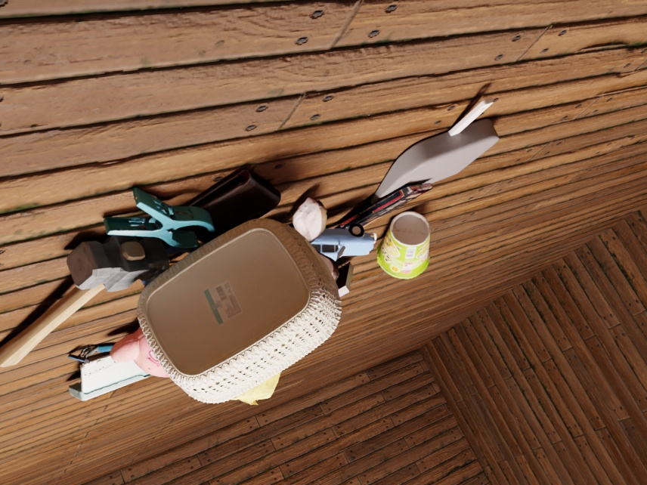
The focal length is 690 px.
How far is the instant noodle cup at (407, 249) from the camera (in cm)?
125.8
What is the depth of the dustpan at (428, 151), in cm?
98.8
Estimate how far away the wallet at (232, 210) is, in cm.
84.1
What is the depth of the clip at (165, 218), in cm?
76.3
